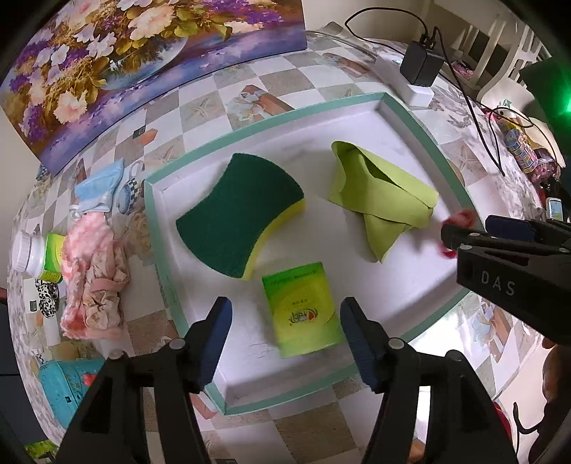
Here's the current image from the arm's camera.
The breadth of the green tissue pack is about 5cm.
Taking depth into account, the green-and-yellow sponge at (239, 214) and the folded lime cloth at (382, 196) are 12cm apart.
